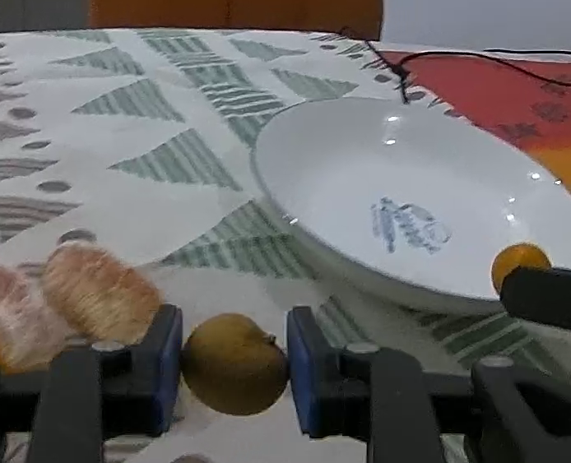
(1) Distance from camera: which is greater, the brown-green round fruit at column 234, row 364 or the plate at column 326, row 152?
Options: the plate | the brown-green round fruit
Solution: the plate
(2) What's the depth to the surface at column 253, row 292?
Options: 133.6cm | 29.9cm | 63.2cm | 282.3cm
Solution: 29.9cm
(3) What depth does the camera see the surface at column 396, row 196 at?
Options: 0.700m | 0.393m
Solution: 0.393m
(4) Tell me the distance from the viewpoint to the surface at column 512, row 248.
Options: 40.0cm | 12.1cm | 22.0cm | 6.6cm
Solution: 22.0cm
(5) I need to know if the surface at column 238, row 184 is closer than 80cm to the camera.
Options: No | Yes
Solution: Yes
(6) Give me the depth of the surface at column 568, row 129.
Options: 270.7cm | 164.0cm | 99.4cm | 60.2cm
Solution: 60.2cm
